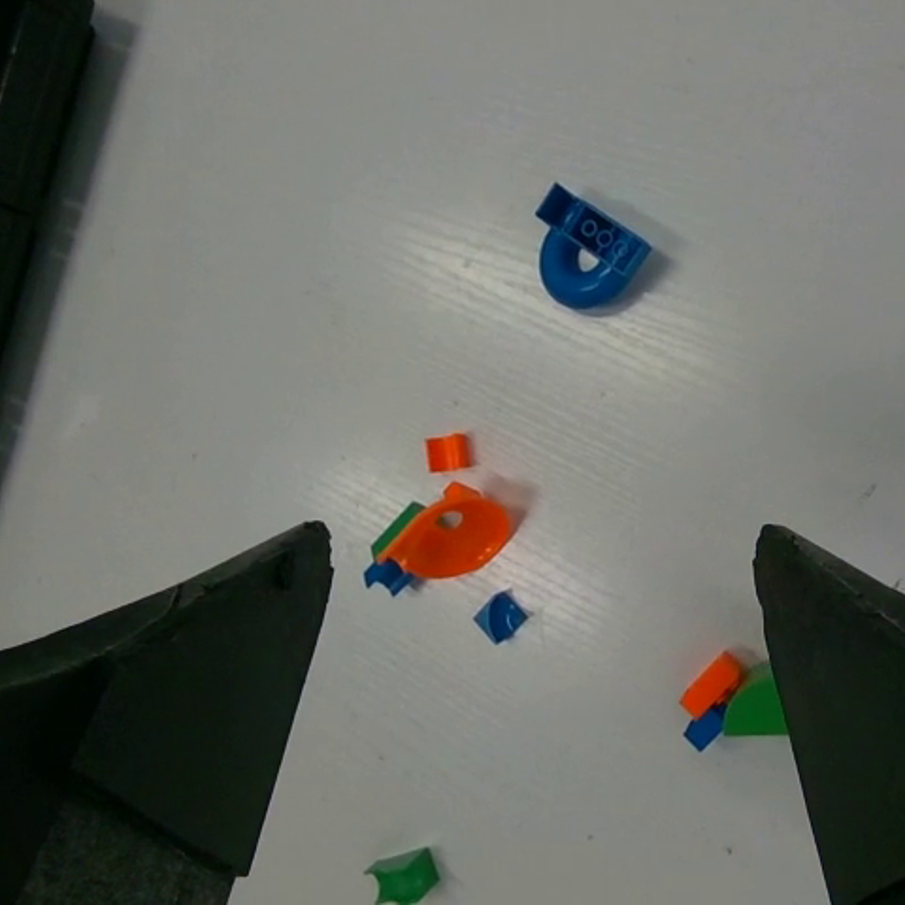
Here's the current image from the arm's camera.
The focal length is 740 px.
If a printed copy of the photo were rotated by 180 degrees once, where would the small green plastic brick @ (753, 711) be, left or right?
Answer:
Left.
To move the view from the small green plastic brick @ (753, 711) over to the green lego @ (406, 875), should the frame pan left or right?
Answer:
Left.
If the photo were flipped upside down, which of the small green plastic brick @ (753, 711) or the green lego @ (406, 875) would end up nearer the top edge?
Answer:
The green lego.
